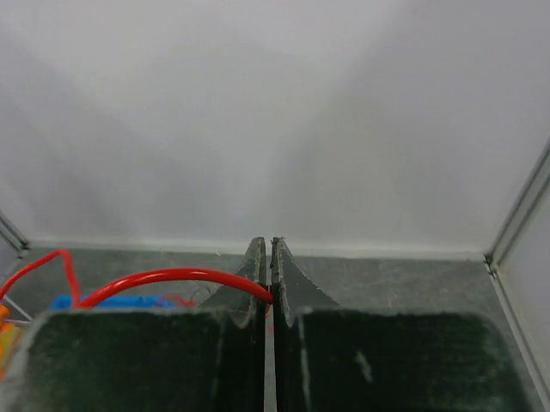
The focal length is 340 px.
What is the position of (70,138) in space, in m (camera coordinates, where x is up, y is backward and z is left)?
(0.134, -0.658, 0.403)

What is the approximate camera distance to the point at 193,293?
0.718m

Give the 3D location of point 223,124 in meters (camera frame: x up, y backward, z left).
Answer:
(0.146, -0.598, 0.090)

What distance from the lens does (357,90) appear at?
1.730 feet

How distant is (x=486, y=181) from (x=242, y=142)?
1.492ft

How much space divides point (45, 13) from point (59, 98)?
14.2cm

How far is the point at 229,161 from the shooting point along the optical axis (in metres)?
0.652

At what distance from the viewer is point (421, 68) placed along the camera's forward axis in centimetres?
49.3

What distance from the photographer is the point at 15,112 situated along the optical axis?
631 millimetres

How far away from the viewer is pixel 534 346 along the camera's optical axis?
575 mm

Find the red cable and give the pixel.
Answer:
(163, 276)

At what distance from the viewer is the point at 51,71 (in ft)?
1.859

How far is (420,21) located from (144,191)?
60.0 cm

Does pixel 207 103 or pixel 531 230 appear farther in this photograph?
pixel 531 230

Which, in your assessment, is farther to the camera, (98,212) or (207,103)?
(98,212)

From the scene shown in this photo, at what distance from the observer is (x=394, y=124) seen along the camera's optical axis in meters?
0.558

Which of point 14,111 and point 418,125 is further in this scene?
point 14,111

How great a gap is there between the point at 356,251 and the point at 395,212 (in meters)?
0.133
